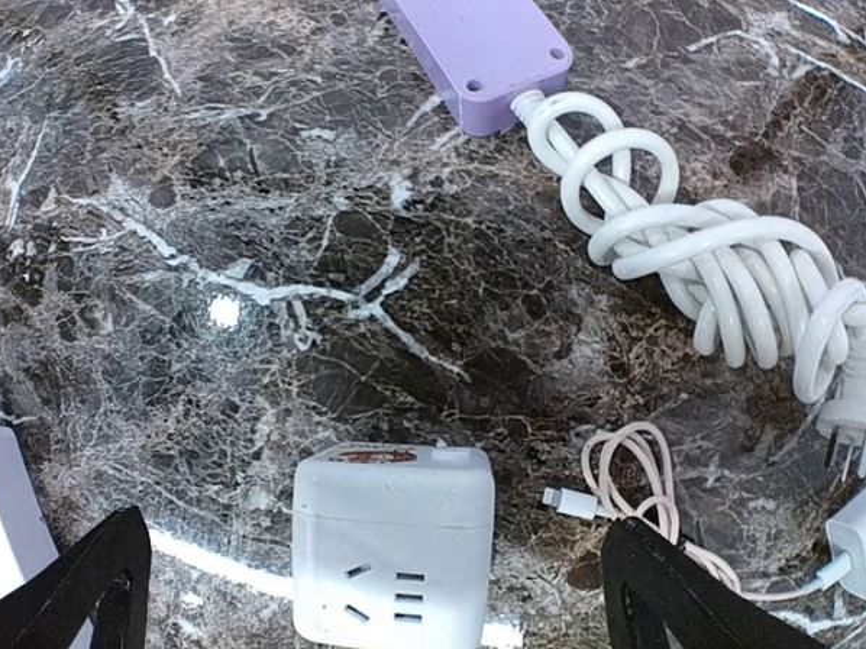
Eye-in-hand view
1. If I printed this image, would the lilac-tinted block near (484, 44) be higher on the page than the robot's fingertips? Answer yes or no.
Yes.
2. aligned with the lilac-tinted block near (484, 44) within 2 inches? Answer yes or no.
No
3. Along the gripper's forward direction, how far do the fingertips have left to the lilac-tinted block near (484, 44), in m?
That'd be 0.134 metres.
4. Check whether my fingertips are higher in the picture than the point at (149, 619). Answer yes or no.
Yes.
